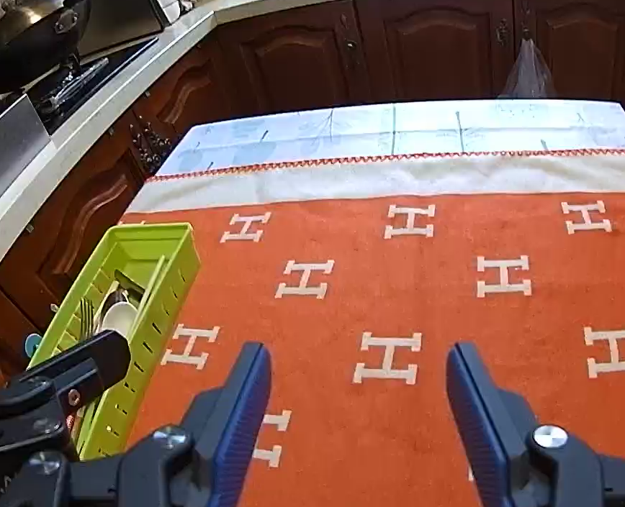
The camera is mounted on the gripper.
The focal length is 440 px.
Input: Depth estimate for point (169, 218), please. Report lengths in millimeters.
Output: 521 mm.
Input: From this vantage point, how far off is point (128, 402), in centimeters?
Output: 32.9 cm.
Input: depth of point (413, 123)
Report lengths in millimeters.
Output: 546 mm.
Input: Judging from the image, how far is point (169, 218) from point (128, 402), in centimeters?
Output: 25.3 cm.
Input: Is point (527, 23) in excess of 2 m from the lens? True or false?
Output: False.
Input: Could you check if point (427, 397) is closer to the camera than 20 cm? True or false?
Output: False.
